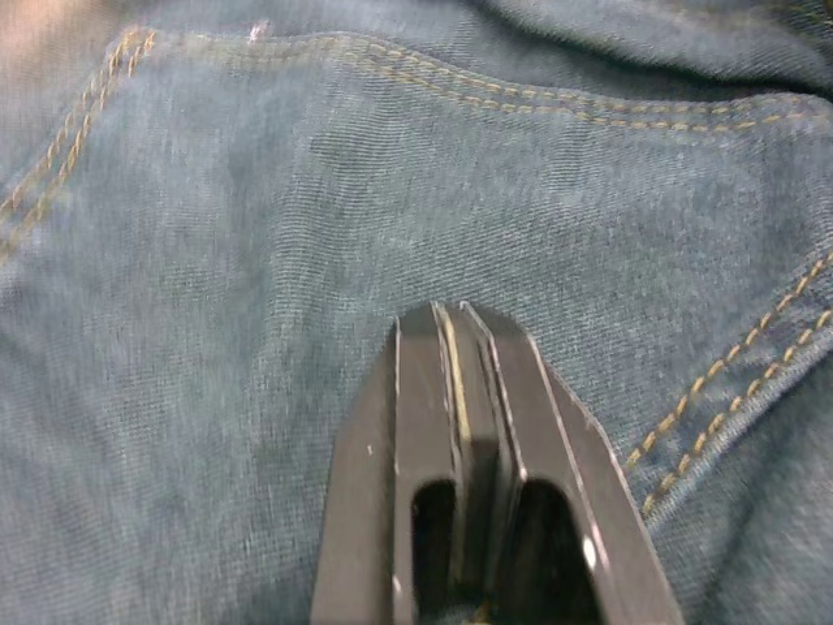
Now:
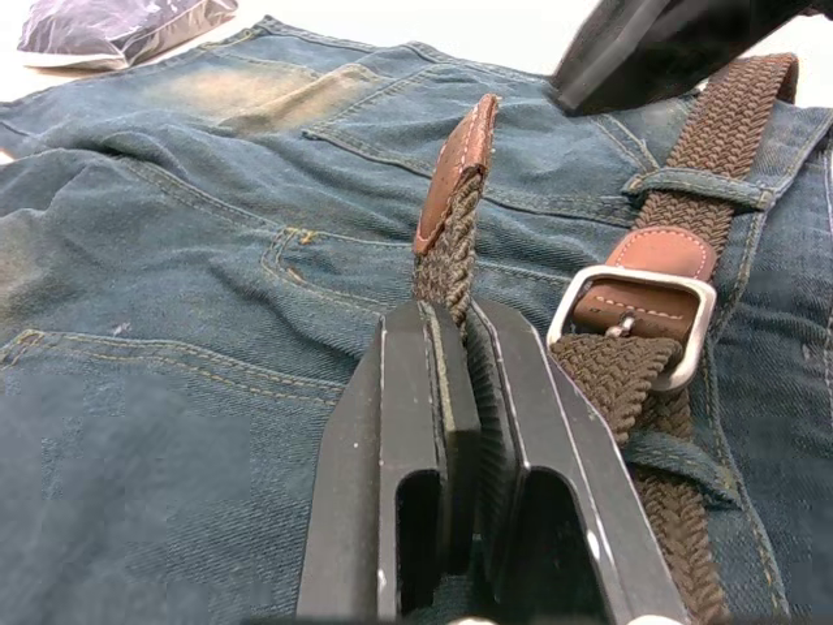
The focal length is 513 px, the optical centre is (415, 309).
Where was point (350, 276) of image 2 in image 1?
out of view
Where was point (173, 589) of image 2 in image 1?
hidden
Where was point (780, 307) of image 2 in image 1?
out of view
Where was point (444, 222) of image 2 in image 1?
out of view
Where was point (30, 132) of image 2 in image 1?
out of view
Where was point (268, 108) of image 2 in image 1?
out of view
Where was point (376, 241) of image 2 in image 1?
out of view
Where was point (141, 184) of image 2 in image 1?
out of view
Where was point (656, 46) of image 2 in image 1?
out of view
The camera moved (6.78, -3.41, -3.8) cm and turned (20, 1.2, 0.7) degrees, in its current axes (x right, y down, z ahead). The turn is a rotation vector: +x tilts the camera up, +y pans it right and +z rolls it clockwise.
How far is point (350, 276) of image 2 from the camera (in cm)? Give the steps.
Same point in image 1: out of view, so can't triangulate
Depth by eye ≈ 21.6 cm
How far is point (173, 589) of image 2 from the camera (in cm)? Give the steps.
Same point in image 1: hidden, so can't triangulate
Depth by eye ≈ 12.8 cm
